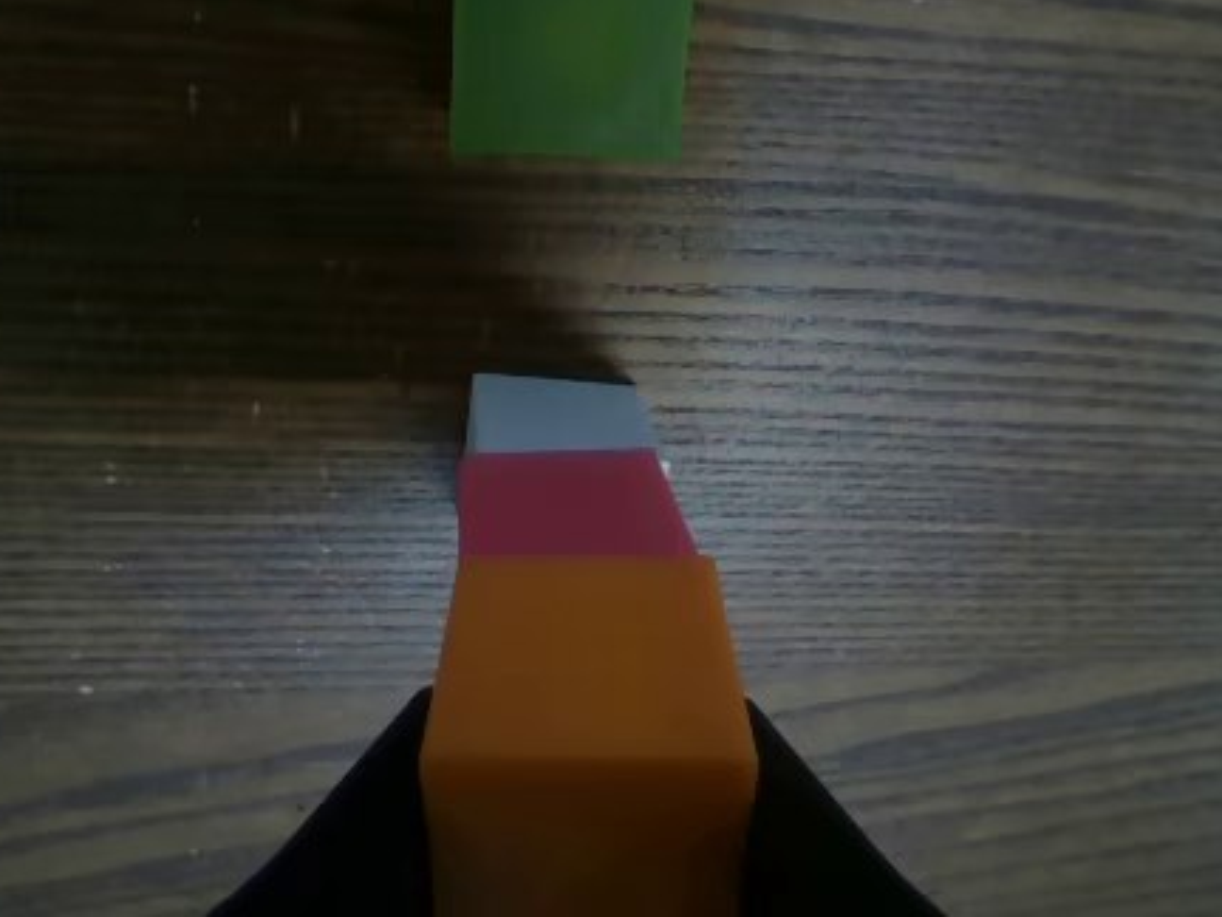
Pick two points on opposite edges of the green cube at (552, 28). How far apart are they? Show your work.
Actual span ≈ 2.5 cm
Endpoints: (454, 26), (691, 32)
Apparent span = √((691 − 454)² + (32 − 26)²) = 237 px
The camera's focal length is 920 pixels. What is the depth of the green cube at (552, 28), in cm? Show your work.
Distance from the camera = focal length × actual span ÷ apparent span = 920 × 2.5 ÷ 237 = 9.7 cm
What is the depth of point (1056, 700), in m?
0.182
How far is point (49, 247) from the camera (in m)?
0.124
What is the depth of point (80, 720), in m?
0.155
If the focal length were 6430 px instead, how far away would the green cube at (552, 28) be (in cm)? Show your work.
Distance from the camera = focal length × actual span ÷ apparent span = 6430 × 2.5 ÷ 237 = 67.8 cm
